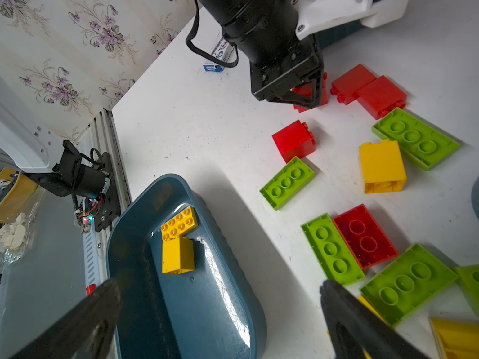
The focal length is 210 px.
[request] If the camera image were flipped horizontally, on which side of the green brick at pixel [425, 146] would the yellow brick at pixel [179, 225] appear, right or left?
[reply] right
[request] If a radar at the camera scanned the scene, which of the yellow lego at pixel [382, 166] or the yellow brick at pixel [179, 225] would give the shorter echo delay?
[reply] the yellow lego
[request] If you tore the picture into two strips with a vertical tear separating the yellow lego at pixel [382, 166] from the yellow brick at pixel [179, 225], which strip would the yellow brick at pixel [179, 225] be on, the right or left strip?
[reply] left
[request] In a Cartesian frame with y pointing up over the image, would subtracting the y of the yellow brick at pixel [179, 225] from the y of the green brick at pixel [425, 146] give a positive or negative number?
[reply] positive
[request] If the yellow lego at pixel [382, 166] were perfectly sharp in this shot, would any blur on the yellow brick at pixel [179, 225] come from it being in front of the focus or behind the focus?
[reply] behind the focus
